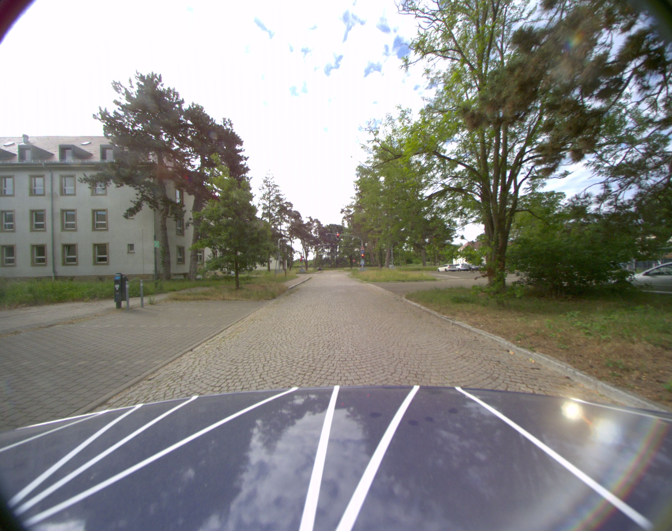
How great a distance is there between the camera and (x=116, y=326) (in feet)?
23.5

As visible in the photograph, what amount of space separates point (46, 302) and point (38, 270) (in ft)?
72.8

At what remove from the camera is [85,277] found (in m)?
23.7

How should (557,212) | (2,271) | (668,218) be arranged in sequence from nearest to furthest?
1. (668,218)
2. (557,212)
3. (2,271)

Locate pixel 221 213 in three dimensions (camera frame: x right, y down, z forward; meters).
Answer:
(-6.28, -2.95, 12.81)

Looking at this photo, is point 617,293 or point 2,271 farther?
point 2,271

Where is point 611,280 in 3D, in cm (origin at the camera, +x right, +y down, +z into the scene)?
(845, 38, 727)

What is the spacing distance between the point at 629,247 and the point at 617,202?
257 centimetres

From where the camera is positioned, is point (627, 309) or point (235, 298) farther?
point (235, 298)

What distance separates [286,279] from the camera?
80.5ft

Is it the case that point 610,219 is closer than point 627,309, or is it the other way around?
point 627,309

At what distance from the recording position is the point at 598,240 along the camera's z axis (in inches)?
292

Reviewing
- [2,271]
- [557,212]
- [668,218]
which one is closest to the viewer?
[668,218]

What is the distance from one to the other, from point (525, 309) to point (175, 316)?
1186 centimetres

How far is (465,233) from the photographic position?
11329 millimetres

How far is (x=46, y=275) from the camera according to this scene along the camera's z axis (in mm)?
23627

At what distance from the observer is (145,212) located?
23.8 meters

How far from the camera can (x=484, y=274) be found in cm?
654

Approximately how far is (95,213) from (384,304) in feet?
100

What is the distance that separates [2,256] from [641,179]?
4459 centimetres

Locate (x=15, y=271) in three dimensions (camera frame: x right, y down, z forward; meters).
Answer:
(-32.11, 0.30, 23.54)

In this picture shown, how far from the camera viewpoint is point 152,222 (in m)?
23.8

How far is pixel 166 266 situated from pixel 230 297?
44.7 feet
